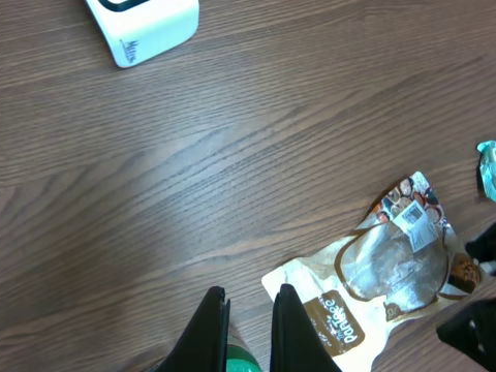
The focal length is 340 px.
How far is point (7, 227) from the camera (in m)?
0.308
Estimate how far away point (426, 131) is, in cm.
41.4
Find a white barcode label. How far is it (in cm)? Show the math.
Position in the image: (412, 221)
Opposite edges: (404, 210), (428, 244)
Size in pixels = sqrt((428 - 404)**2 + (244 - 210)**2) = 42 px
True size ~ 4.8 cm
Distance = focal length * true size / size in pixels = 340 * 4.8 / 42 = 38.9 cm
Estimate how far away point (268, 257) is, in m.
0.364
